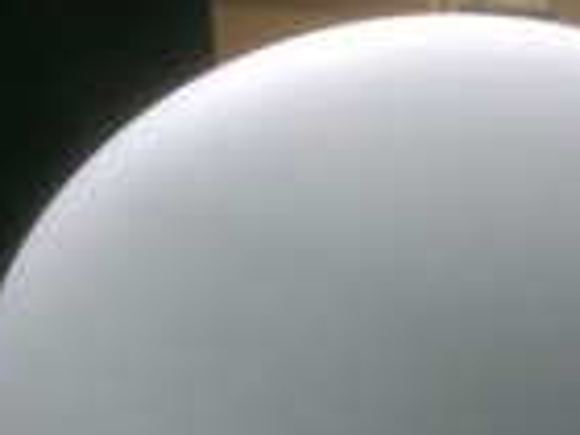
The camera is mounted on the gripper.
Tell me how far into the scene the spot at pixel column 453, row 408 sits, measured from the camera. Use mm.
That's 63 millimeters.
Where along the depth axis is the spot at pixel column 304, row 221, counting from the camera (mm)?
68 millimeters or so.
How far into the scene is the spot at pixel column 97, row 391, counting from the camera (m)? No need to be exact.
Roughly 0.07 meters.
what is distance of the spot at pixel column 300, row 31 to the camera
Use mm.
About 1921 millimeters from the camera.
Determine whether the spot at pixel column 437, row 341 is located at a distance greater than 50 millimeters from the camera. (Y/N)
Y
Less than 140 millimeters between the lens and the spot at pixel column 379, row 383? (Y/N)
Y
